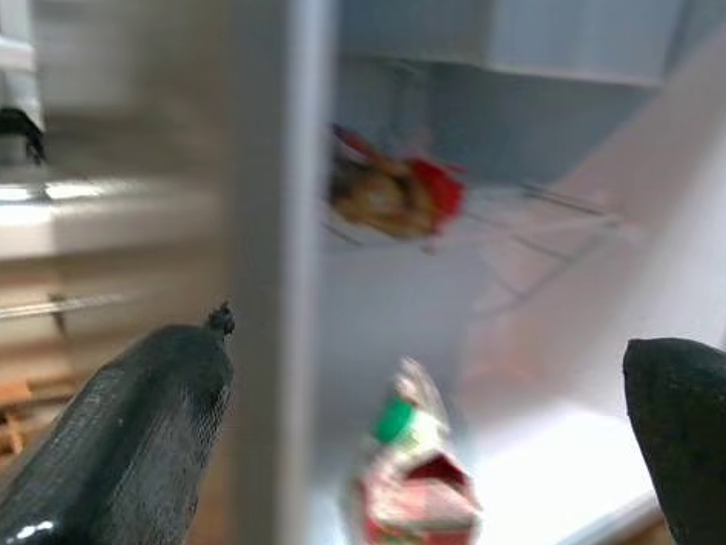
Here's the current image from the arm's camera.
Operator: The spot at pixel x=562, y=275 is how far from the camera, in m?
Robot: 0.552
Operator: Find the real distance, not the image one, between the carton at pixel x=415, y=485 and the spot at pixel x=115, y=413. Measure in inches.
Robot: 11.6
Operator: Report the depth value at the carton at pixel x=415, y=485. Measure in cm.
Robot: 34.0
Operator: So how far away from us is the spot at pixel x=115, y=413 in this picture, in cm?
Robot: 6.8
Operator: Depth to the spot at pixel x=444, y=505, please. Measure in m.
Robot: 0.343
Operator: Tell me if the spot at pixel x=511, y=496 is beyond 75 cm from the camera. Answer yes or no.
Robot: No
